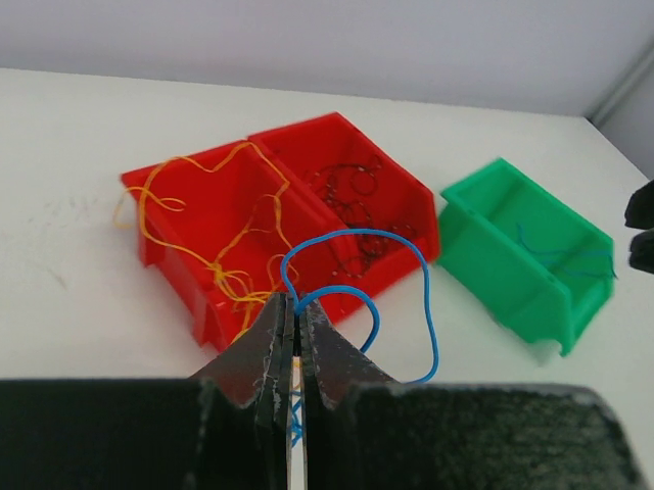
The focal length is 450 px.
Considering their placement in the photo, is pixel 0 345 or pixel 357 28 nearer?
pixel 0 345

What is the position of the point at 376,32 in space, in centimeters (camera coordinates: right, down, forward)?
(6.7, -29.3, 61.6)

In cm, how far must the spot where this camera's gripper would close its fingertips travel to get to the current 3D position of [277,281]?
25.1

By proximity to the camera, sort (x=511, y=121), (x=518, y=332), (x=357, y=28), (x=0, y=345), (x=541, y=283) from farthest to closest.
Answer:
(x=511, y=121), (x=357, y=28), (x=518, y=332), (x=541, y=283), (x=0, y=345)

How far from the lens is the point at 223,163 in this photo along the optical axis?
0.38 m

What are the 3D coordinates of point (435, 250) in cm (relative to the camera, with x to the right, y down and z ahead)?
(10.6, 0.6, 44.1)

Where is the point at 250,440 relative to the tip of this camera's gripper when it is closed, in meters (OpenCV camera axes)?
(0.002, 0.001, -0.101)

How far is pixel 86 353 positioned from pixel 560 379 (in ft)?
1.35

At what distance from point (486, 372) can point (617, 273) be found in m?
0.27

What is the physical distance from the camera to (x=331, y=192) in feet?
1.55

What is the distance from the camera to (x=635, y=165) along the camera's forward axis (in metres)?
0.81

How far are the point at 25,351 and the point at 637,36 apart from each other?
93.3cm

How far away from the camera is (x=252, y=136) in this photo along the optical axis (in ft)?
1.33

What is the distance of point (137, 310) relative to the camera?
34.9 centimetres

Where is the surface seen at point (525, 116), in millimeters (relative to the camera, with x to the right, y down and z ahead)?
(338, -219, 776)

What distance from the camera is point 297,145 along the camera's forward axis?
0.45 meters

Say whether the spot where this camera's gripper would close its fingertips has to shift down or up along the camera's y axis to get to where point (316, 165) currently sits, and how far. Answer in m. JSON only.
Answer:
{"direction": "up", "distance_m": 0.104}

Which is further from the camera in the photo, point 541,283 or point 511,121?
point 511,121

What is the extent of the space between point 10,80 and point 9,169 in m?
0.16

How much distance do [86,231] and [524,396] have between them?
1.381ft

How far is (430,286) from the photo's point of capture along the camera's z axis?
1.495 ft

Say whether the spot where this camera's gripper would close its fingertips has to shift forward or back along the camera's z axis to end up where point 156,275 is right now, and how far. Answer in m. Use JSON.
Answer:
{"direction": "forward", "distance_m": 0.226}

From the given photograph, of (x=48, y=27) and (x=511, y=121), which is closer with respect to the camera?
(x=48, y=27)

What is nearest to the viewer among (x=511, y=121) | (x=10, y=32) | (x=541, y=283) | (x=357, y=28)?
(x=541, y=283)

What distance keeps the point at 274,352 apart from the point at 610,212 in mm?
687

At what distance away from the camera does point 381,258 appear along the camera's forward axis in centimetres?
39.5

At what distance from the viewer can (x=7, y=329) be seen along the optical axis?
1.019 feet
